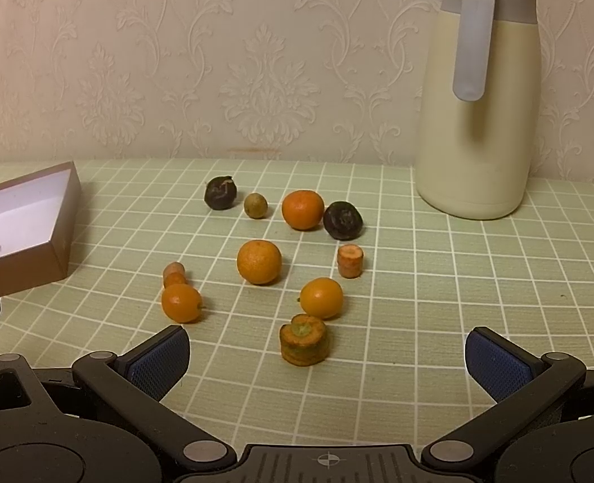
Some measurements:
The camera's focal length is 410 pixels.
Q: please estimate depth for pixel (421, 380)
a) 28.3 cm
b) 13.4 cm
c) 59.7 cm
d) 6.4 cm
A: a
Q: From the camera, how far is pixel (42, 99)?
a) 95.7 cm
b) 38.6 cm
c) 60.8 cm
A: c
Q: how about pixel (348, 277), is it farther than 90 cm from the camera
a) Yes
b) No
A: b
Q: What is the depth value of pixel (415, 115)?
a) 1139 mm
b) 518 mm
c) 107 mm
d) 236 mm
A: b
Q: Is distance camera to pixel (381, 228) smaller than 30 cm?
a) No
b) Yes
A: a
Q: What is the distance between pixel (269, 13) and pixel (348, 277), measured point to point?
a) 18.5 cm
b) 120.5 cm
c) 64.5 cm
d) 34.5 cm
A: d
